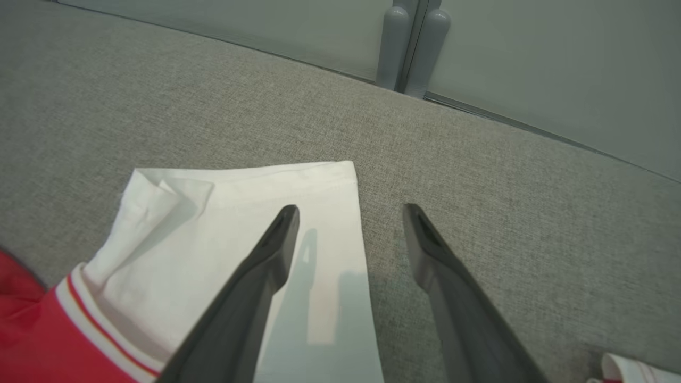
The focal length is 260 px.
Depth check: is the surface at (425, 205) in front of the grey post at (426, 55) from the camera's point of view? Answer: Yes.
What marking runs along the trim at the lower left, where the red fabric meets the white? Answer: Red and white stripes
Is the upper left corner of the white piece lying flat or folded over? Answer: The upper left corner is folded over on itself.
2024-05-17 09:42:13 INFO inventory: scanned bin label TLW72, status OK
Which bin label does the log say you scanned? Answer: The log says the scanned bin label was TLW72.
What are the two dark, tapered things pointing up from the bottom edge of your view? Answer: They are the two fingers of your gripper.
